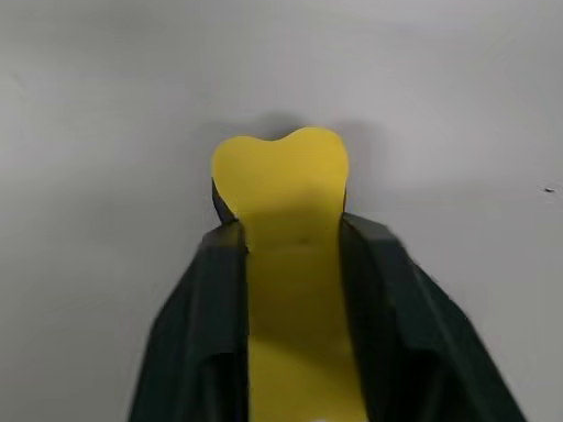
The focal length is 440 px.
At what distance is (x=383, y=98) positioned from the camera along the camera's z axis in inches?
4.65

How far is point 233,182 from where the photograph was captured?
3.66 inches

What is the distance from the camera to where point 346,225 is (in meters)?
0.092

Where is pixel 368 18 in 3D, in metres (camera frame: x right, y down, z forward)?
(0.024, -0.054, 0.120)

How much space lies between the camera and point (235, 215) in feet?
0.303

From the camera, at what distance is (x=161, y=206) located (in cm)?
10.9

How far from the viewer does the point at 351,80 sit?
0.118 meters

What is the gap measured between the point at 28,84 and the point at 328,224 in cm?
8.9

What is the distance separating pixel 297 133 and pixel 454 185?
0.048m

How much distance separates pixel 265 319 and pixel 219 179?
1.22 inches

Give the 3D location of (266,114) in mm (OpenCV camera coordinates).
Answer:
(-4, -26, 115)

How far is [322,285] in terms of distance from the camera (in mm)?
92

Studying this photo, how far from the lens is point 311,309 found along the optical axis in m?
0.091

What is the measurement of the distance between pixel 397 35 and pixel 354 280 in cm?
7.3

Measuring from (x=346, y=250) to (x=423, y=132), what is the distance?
4.7 centimetres

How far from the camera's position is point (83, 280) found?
0.104 metres

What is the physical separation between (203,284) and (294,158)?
0.120ft

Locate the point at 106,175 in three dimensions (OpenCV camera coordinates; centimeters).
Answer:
(-4.6, -0.9, 10.9)
